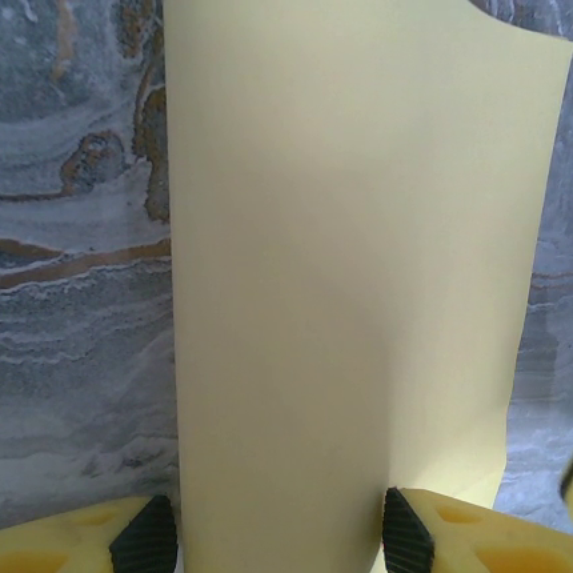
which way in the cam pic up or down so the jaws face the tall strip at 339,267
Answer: up
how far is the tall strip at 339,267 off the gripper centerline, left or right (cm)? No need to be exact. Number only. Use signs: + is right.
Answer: 1
